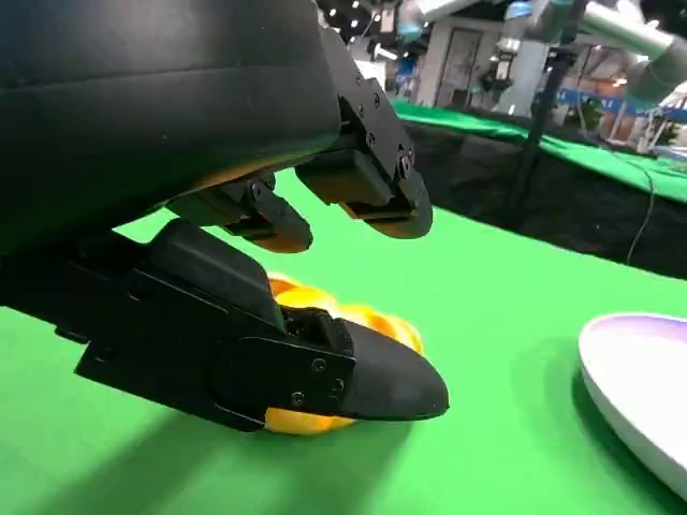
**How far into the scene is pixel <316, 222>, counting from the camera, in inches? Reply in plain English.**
In this image, the depth of pixel <316, 222> is roughly 17.8 in.

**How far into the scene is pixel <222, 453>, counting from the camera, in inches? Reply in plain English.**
In this image, the depth of pixel <222, 453> is roughly 6.4 in.

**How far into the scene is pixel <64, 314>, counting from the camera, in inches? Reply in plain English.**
In this image, the depth of pixel <64, 314> is roughly 3.0 in.

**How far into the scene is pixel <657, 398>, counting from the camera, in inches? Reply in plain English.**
In this image, the depth of pixel <657, 398> is roughly 9.4 in.

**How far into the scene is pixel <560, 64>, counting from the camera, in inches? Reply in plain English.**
In this image, the depth of pixel <560, 64> is roughly 30.3 in.

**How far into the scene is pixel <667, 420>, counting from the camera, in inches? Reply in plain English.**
In this image, the depth of pixel <667, 420> is roughly 8.7 in.

